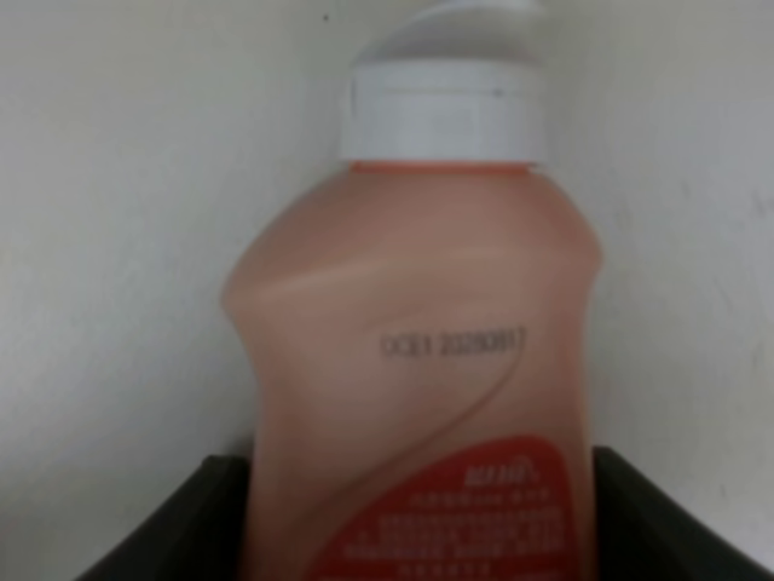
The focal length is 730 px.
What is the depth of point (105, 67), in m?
0.11
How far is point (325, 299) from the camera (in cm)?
8.5
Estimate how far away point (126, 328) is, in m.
0.11
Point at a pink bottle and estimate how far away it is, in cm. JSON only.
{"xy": [416, 398], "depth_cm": 8.5}
